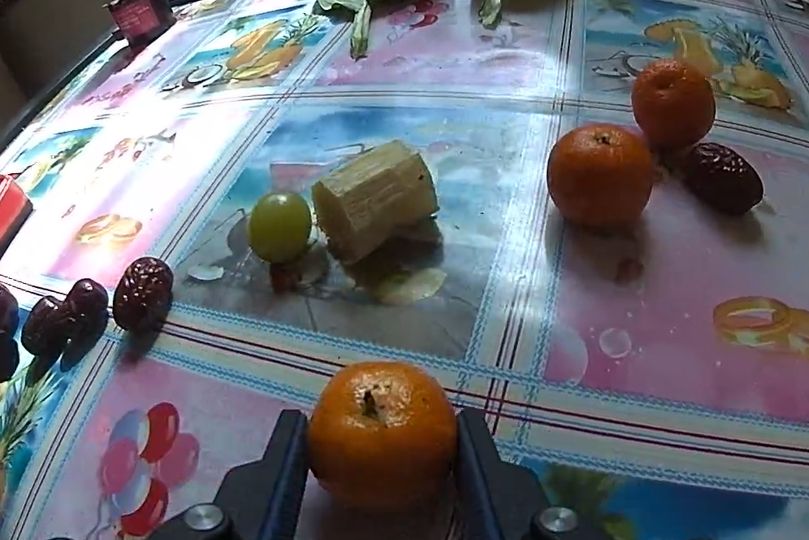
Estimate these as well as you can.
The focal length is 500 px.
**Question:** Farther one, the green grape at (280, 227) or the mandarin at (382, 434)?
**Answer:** green grape

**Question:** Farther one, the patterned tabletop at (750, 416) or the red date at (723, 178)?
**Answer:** red date

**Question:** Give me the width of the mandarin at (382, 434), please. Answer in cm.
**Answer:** 3

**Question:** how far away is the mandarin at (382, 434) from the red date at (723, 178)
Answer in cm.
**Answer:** 15

